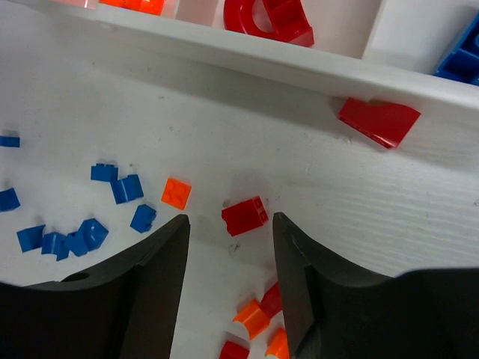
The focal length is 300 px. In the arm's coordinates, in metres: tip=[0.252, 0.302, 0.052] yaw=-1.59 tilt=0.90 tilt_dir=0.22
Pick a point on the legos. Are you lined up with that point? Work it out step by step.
Legos: pixel (123, 188)
Where the gripper would land if it went straight down: (238, 216)
Gap right in the image: about -0.079 m
Gap up in the image: about 0.016 m
Image right, in the arm's axes = (cos(yaw), sin(yaw)) = (cos(-1.59), sin(-1.59)) = (-0.019, -1.000)
Image up, in the arm's axes = (-sin(yaw), cos(yaw)) = (1.000, -0.019)
Move = gap right * image right + gap up * image up = -0.079 * (-0.019, -1.000) + 0.016 * (1.000, -0.019) = (0.018, 0.079) m
Goal = tip + move = (0.252, 0.302) + (0.018, 0.079) = (0.270, 0.381) m
Length of the move = sqrt(0.018^2 + 0.079^2) = 0.081 m
Lined up (within 0.02 m)? 0.081 >= 0.02, so no
